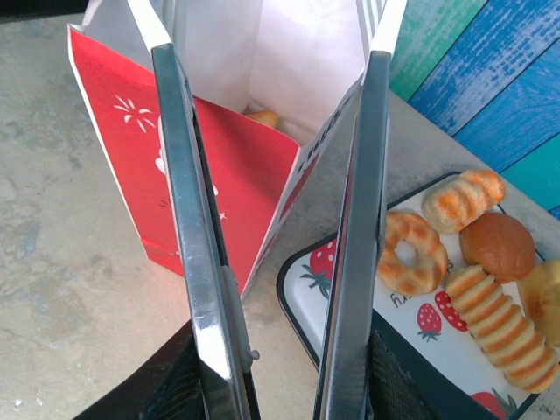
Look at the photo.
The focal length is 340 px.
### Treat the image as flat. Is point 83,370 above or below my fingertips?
below

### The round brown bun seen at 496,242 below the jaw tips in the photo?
no

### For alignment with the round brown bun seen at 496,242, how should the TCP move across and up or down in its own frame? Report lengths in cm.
right: 26.0 cm, down: 15.8 cm

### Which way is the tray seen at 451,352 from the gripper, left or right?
right

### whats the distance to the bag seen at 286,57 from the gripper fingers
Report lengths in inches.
approximately 11.6 in

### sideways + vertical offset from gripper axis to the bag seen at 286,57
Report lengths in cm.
right: 0.1 cm, up: 4.9 cm

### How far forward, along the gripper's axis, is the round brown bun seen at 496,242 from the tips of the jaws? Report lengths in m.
approximately 0.284 m

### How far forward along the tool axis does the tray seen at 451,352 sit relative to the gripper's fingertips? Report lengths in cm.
approximately 20.3 cm

